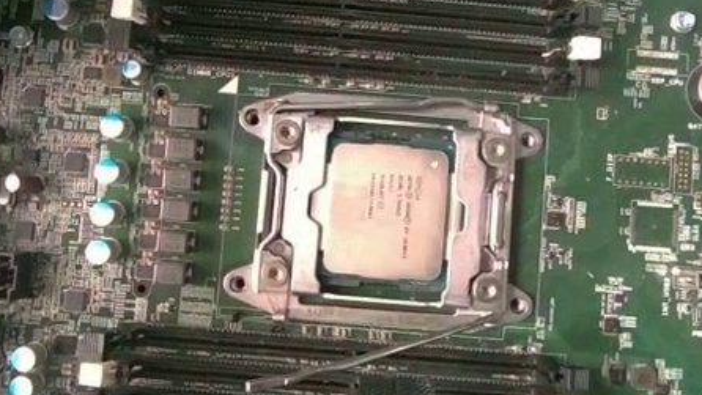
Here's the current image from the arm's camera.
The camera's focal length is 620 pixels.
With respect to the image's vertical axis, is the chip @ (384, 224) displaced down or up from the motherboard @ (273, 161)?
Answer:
down
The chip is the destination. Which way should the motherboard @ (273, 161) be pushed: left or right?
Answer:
right
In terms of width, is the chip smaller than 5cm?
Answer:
Yes.
